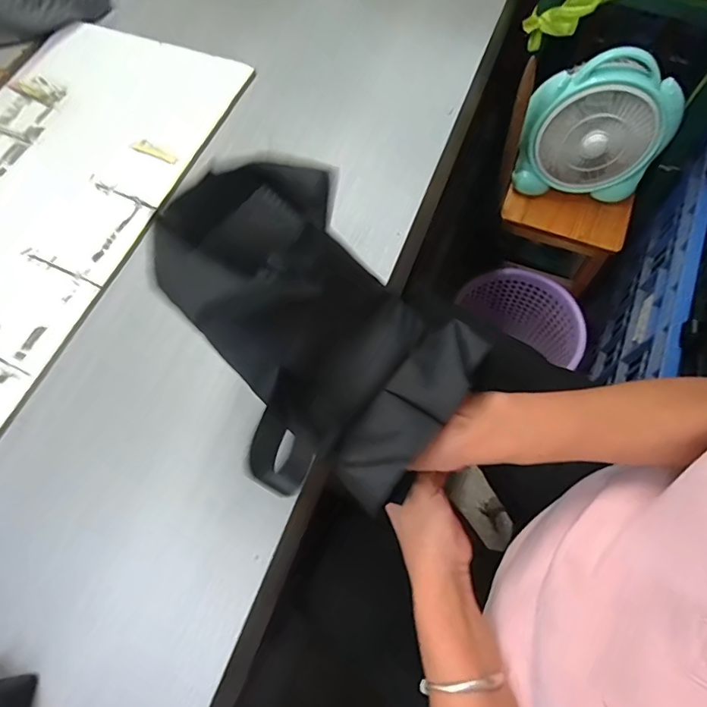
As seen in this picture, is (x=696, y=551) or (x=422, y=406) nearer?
(x=696, y=551)

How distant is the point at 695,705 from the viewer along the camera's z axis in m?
0.20

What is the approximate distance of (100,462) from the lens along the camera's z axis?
0.45 metres

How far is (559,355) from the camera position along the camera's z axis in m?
1.01

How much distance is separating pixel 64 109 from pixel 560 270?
111.1 cm

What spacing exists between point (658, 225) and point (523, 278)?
0.31 metres

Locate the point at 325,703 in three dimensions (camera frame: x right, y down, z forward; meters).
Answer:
(-0.055, 0.676, 0.919)

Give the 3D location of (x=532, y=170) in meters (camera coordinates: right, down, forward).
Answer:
(0.323, -0.330, 0.857)

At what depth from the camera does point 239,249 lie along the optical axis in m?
0.35

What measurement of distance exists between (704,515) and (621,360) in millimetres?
746

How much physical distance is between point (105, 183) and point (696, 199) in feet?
3.06

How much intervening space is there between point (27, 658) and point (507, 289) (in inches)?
37.60

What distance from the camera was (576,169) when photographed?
837 millimetres

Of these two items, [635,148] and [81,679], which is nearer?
[81,679]

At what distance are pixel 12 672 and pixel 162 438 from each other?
213 mm

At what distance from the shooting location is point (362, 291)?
369mm

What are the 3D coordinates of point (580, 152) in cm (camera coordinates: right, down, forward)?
(38.5, -34.1, 80.5)

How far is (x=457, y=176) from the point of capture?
944mm

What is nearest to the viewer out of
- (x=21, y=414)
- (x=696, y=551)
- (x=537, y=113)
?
(x=696, y=551)

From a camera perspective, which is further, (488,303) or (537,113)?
(488,303)

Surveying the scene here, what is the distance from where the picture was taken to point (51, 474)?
1.465 feet

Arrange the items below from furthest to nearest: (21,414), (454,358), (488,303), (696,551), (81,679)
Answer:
1. (488,303)
2. (21,414)
3. (81,679)
4. (454,358)
5. (696,551)

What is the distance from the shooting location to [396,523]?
15.52 inches
